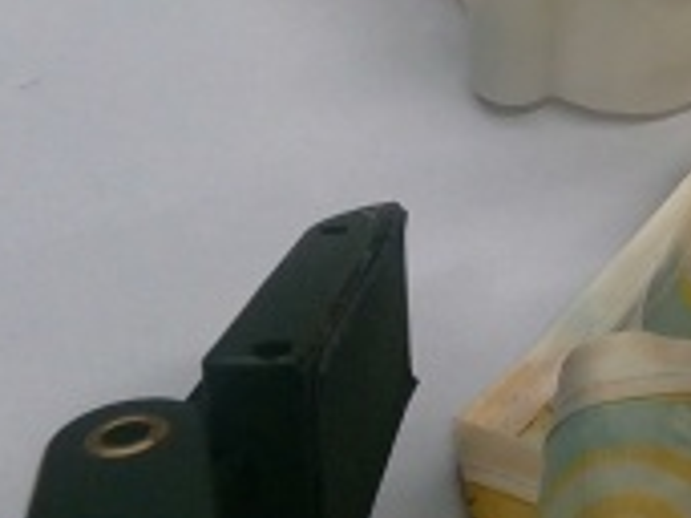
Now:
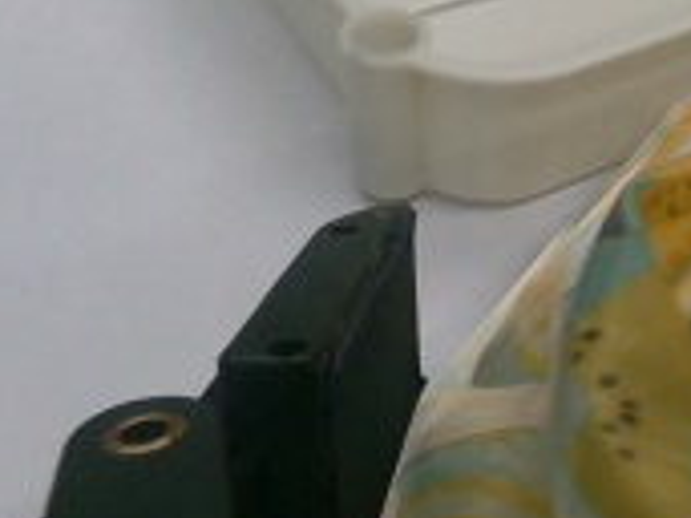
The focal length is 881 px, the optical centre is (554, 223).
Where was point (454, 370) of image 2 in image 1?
[587, 308]
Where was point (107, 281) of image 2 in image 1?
[190, 182]
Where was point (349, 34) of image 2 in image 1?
out of view
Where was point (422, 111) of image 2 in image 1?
out of view
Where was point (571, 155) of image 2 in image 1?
out of view
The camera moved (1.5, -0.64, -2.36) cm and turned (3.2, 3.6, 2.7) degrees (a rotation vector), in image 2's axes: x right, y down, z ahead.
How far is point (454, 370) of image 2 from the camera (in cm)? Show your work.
Same point in image 1: (587, 308)
Lens distortion: small
Corrected for the turn = (587, 308) rotated by (-3.2, -3.6, -2.7) degrees = (537, 358)
Shift in x = 537 - 454 = 83 px
Pixels from centre = 537 - 554 = -17 px
Depth = (focal length · move right - pixels from centre · move ahead) / shift = (881 · 1.5 - (-17) · (-2.36)) / 83 = (1321.5 - 40.12) / 83 = 1281.38 / 83 = 15.4 cm
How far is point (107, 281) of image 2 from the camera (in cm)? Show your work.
Same point in image 1: (190, 182)
Lens distortion: small
Corrected for the turn = (190, 182) rotated by (-3.2, -3.6, -2.7) degrees = (123, 250)
Shift in y = 250 - 281 = -31 px
Pixels from centre = 250 - 223 = 27 px
Depth = (focal length · move down - pixels from centre · move ahead) / shift = (881 · (-0.64) - 27 · (-2.36)) / (-31) = (-563.84 - (-63.72)) / (-31) = -500.12 / (-31) = 16.1 cm
